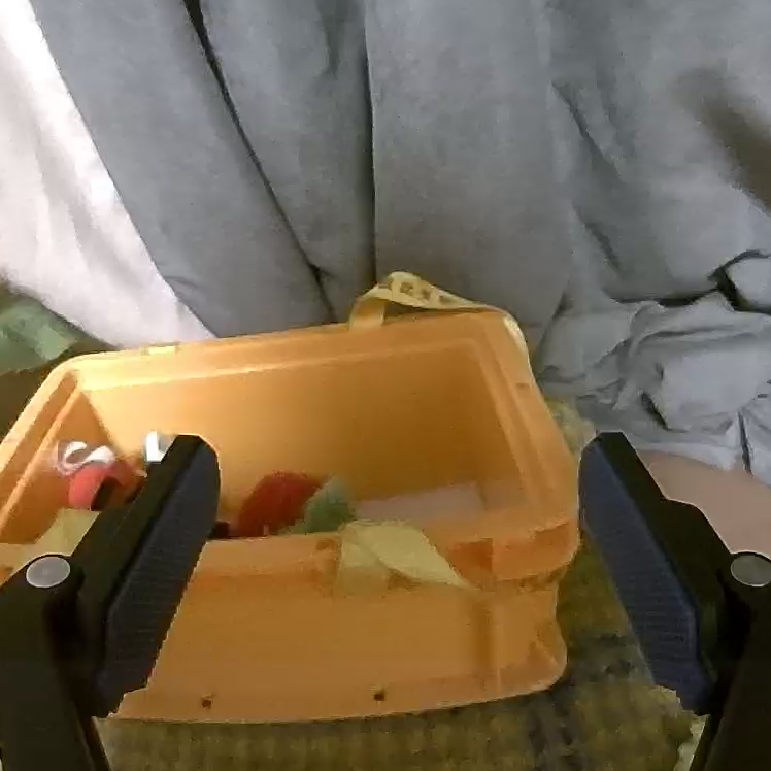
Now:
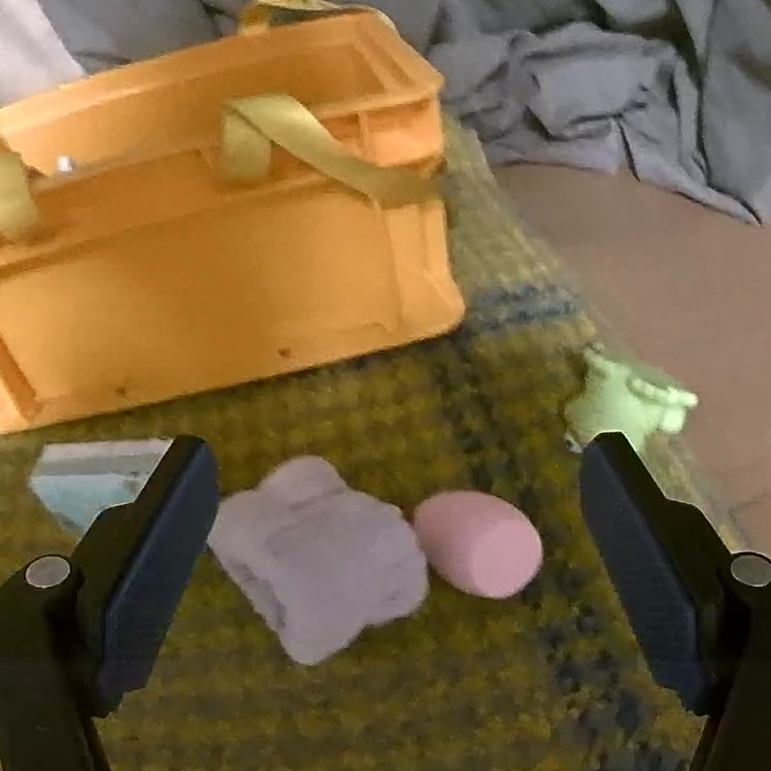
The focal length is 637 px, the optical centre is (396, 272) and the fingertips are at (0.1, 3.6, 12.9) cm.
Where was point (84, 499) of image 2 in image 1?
out of view
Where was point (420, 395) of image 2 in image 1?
[511, 751]
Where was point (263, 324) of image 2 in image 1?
[358, 666]
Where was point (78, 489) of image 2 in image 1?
out of view
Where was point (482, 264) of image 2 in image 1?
[588, 596]
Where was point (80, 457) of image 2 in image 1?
out of view
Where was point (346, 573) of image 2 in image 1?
out of view
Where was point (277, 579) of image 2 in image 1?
out of view
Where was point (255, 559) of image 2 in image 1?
out of view
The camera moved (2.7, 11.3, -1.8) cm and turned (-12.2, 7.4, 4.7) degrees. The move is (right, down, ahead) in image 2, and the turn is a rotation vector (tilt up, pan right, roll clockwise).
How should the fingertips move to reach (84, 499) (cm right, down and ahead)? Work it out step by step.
Same point in image 1: out of view, so can't triangulate
Depth by eye ≈ 22.4 cm
Right of the camera ≈ -12.7 cm
Down from the camera ≈ 9.2 cm
From the fingertips = (right, down, depth) - fingertips = (-12.7, 9.2, 22.4) - (0.1, 3.6, 12.9) = (-12.8, 5.6, 9.5) cm
Between the fingers? no
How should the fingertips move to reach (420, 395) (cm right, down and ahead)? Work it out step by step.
Same point in image 1: (511, 751)
Lens distortion: too large to triangulate
Depth by eye ≈ 31.2 cm
Right of the camera = (x - centre x) * depth / focal length = (420 - 396) * 31.2 / 637 = 1.2 cm
Down from the camera = (y - centre y) * depth / focal length = (395 - 272) * 31.2 / 637 = 6.0 cm
From the fingertips = (right, down, depth) - fingertips = (1.2, 6.0, 31.2) - (0.1, 3.6, 12.9) = (1.1, 2.4, 18.3) cm
Between the fingers? no
